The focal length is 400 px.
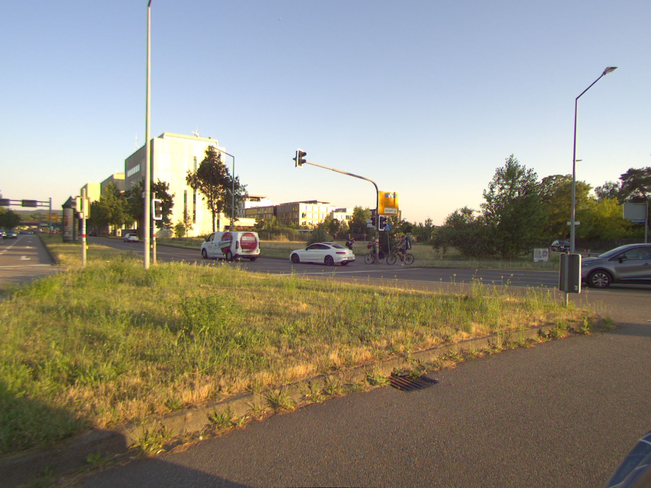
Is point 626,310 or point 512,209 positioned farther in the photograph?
point 512,209

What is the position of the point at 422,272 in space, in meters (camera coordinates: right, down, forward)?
(4.55, 1.29, 18.87)

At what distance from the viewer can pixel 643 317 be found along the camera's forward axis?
7.88 m

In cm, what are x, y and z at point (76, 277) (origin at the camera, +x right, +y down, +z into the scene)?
(-721, 93, 1173)

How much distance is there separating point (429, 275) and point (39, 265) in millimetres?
18368

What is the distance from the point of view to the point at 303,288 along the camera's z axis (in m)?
9.92

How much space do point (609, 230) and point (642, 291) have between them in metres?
63.1

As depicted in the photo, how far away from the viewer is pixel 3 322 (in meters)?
5.69

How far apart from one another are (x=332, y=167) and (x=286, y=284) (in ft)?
50.5

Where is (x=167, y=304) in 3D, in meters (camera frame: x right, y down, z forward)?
(-2.79, 1.02, 7.17)

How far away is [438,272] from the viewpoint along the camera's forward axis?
19234mm

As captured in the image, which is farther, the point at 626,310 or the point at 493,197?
the point at 493,197

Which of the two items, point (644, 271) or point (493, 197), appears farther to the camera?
point (493, 197)

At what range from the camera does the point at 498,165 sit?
31709mm

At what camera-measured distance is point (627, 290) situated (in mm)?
12446

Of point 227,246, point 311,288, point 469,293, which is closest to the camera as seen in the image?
point 469,293

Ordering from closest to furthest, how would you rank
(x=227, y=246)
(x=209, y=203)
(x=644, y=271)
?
(x=644, y=271) → (x=227, y=246) → (x=209, y=203)

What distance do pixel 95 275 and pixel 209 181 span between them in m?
33.2

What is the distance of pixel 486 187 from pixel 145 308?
98.7 feet

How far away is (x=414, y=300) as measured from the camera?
8307 mm

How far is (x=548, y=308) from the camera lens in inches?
302

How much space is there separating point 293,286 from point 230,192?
3822 centimetres

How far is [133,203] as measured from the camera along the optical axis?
253ft
